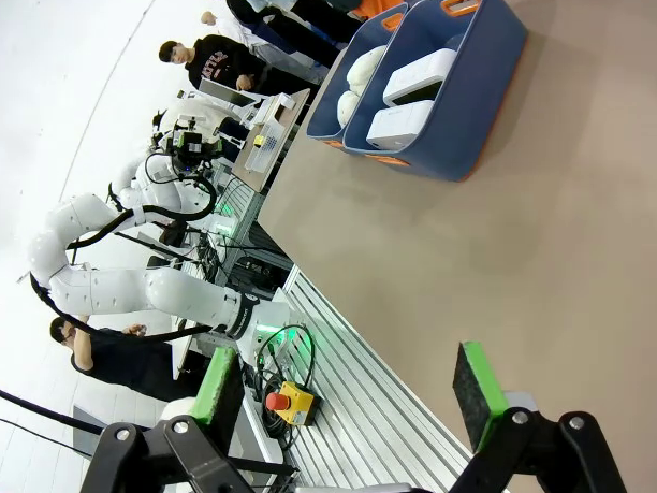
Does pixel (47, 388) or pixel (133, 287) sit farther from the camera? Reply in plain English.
Pixel (47, 388), it's more distant.
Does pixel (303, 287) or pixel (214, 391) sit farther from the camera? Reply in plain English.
Pixel (303, 287), it's more distant.
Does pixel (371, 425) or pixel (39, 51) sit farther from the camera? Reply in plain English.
Pixel (39, 51), it's more distant.
